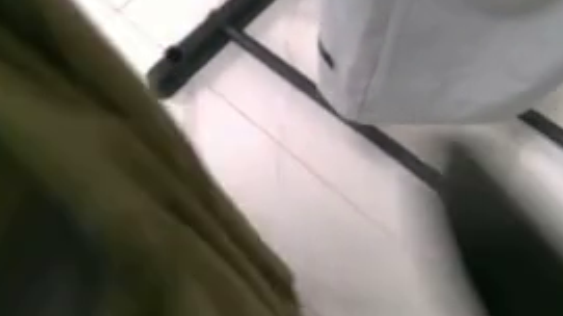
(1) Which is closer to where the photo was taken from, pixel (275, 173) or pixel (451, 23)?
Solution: pixel (451, 23)
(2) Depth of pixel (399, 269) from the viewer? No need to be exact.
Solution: 79 cm
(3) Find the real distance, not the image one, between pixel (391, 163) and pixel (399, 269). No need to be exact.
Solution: 13 cm
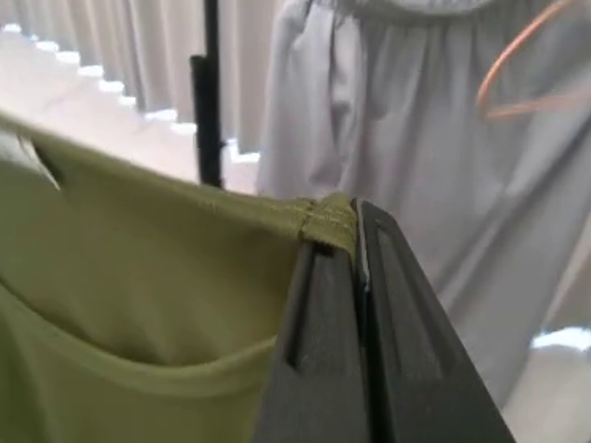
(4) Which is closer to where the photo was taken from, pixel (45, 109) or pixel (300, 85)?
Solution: pixel (300, 85)
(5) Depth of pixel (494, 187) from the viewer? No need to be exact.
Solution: 60 cm
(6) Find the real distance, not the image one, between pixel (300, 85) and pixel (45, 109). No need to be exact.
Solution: 197 cm
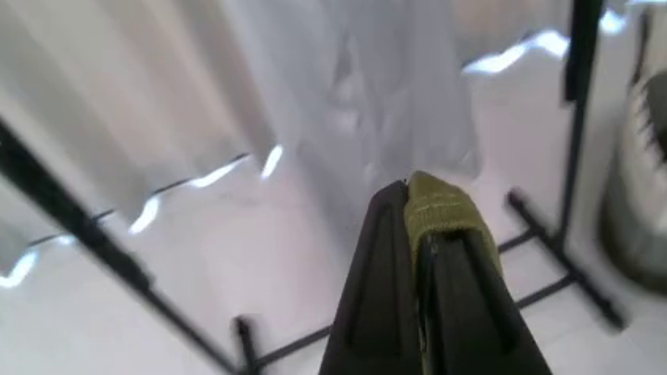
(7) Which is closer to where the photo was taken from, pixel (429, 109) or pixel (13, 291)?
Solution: pixel (429, 109)
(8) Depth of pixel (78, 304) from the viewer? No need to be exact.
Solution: 134 cm
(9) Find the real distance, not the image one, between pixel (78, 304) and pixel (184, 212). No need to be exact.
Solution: 35 cm
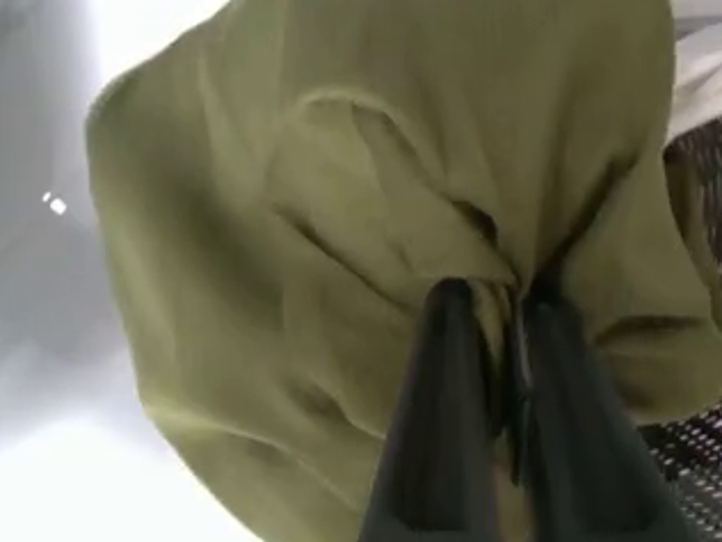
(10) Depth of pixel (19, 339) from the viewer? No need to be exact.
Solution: 54 cm
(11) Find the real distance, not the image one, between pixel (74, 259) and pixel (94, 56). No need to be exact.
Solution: 14 cm
